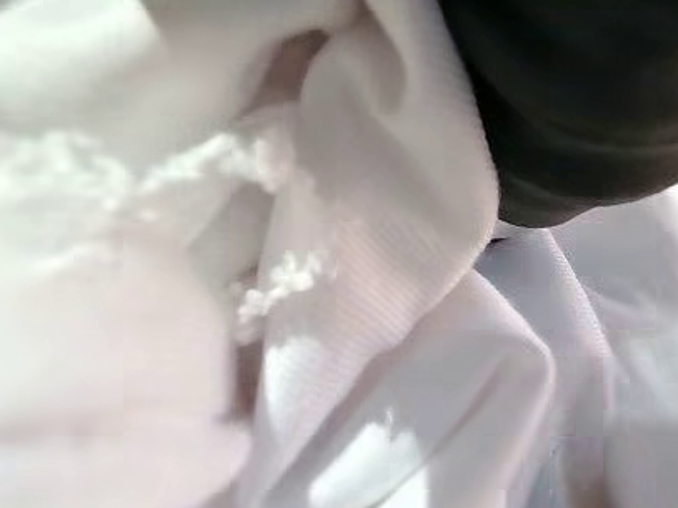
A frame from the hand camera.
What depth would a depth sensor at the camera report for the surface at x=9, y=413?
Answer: 0.07 meters.
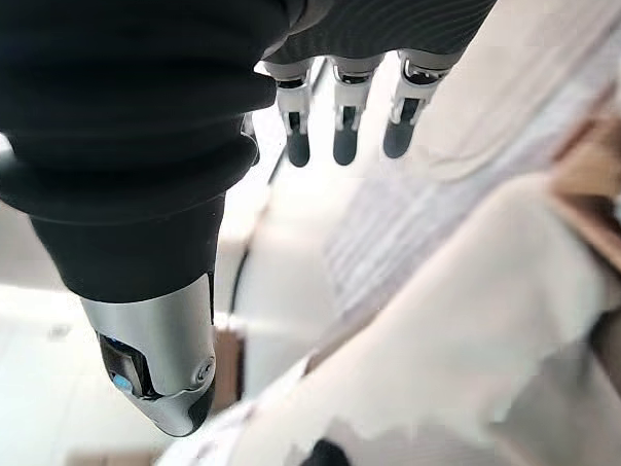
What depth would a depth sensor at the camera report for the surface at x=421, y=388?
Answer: 0.32 meters.
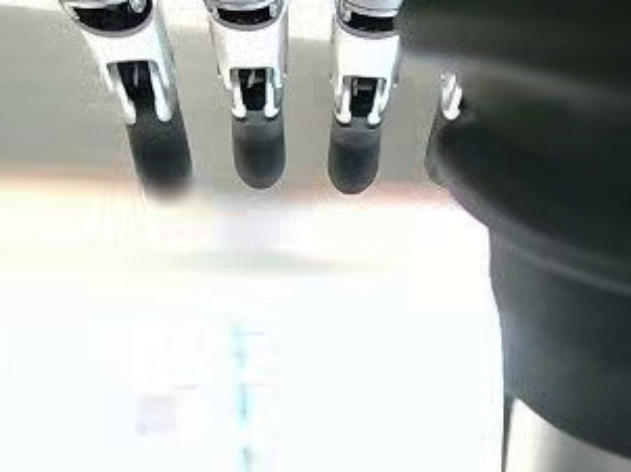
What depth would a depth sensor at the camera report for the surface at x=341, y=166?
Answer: 0.20 meters.
